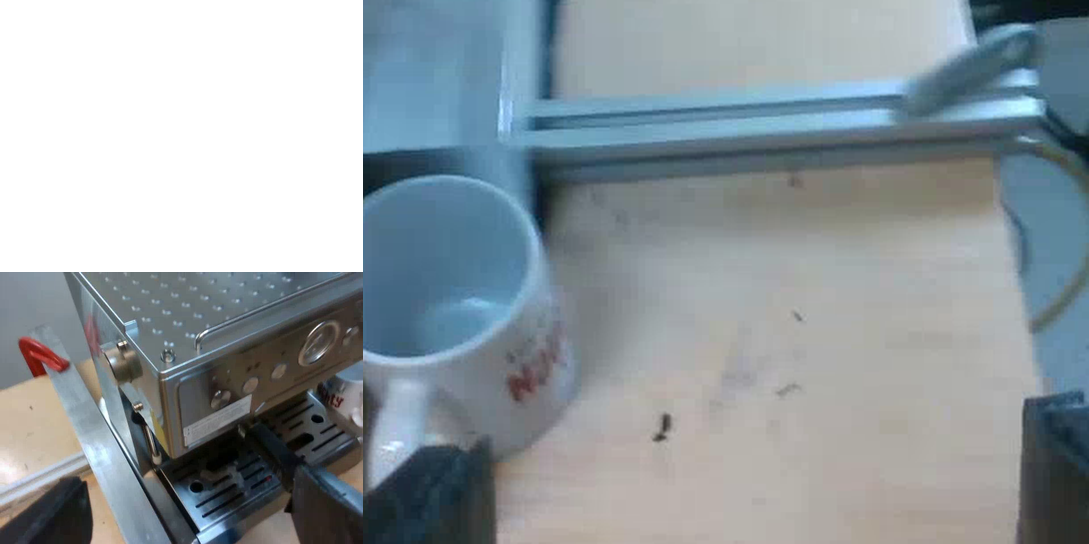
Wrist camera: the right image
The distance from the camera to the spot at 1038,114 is 0.51 metres.
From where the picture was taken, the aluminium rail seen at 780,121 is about 0.51 metres away.
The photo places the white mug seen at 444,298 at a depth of 0.45 metres.
